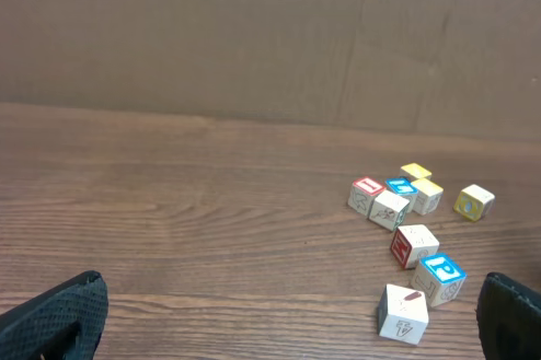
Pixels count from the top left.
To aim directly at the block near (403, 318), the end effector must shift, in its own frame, down.
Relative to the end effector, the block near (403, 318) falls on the right.
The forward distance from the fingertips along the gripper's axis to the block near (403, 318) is 12 centimetres.
